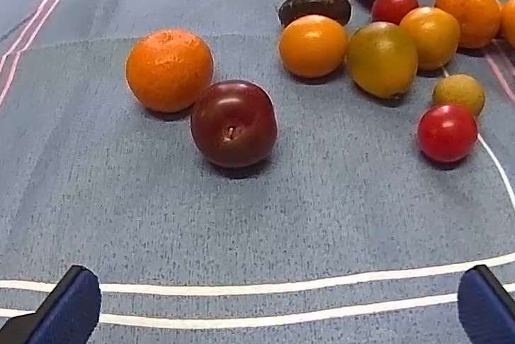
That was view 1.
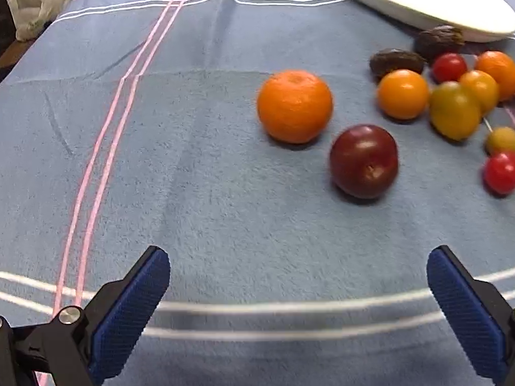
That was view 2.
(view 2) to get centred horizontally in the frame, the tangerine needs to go left.
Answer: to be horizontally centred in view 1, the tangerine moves right.
